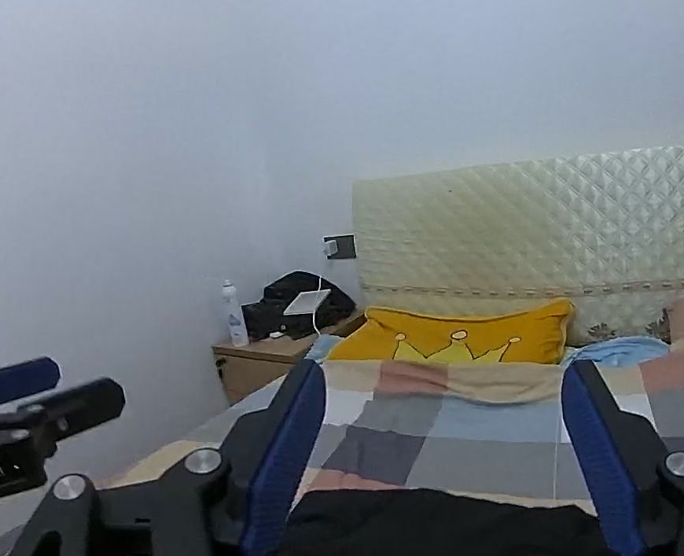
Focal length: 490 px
Input: What's the camera depth reading for point [312, 266] in m? Tell me briefly.
Output: 1.9m or so.
Input: Which one is more distant from the lens: point [625, 71] or point [303, 284]? Tell me briefly.
Output: Point [303, 284], it's more distant.
Input: How far from the camera would you say point [669, 152] is in m? Tell me briefly.
Output: Maybe 1.0m.
Input: Between point [471, 417] and point [403, 202], which is at greater depth? Tell me briefly.
Output: The more distant is point [403, 202].
Input: I need the actual distance from point [303, 284] to point [471, 417], not the on-screen one. (in m) Tell me briefly.
Output: Around 1.1m, point to point.
Input: What is the distance between the camera and point [431, 171] in m? Tell me briefly.
Output: I'd estimate 1.5m.
Input: How far from point [403, 202] is point [669, 152] in m? Tell me briefly.
Output: It's about 0.8m.
